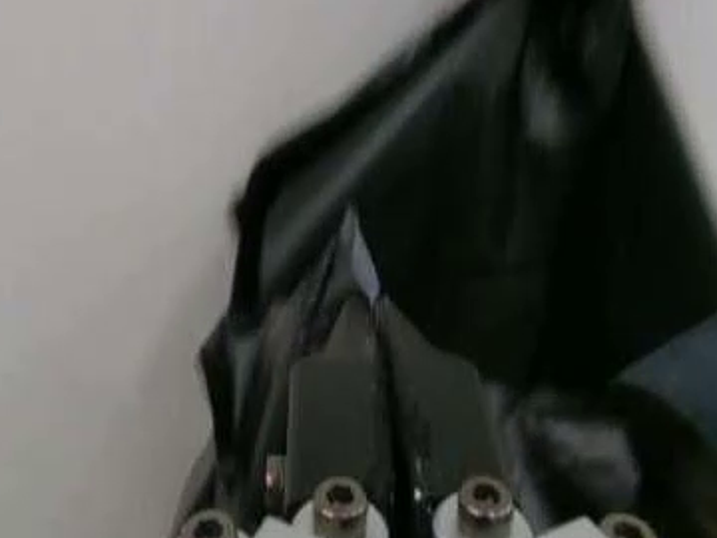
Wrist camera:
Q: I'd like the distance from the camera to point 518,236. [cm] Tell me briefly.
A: Looks like 33.6cm.
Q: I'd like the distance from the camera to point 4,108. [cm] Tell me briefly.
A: Looks like 26.2cm.
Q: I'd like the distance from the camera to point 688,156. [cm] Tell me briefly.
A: Looks like 36.9cm.
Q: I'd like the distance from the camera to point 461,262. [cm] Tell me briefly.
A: Looks like 32.6cm.
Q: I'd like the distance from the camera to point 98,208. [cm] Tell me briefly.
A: Looks like 28.8cm.
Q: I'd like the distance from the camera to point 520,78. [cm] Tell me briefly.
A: Looks like 31.8cm.
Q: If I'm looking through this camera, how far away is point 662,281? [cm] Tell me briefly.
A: 36.8cm, roughly.
